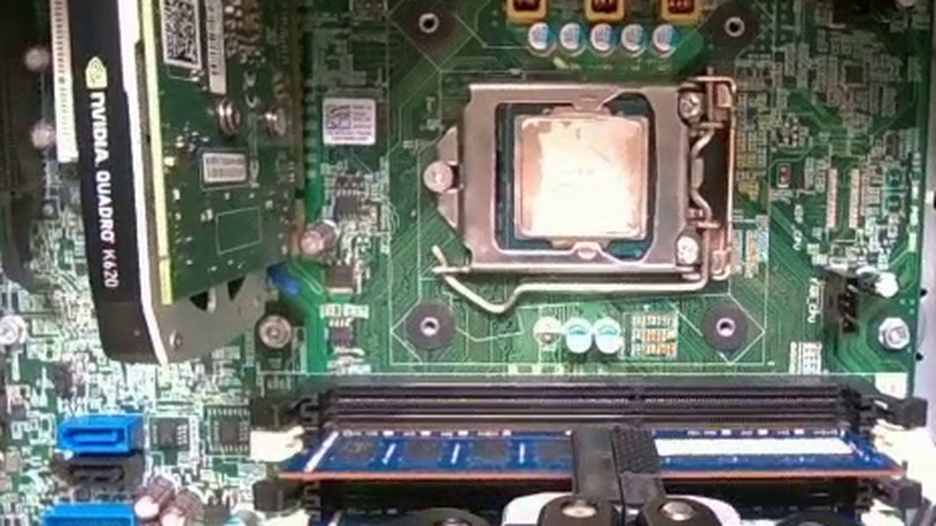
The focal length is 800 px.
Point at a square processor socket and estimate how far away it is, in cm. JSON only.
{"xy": [579, 160], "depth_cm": 19.4}
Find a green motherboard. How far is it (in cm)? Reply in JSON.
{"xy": [638, 89], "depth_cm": 19.2}
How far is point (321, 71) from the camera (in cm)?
19.6
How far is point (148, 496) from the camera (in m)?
0.202
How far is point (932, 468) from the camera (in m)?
0.209
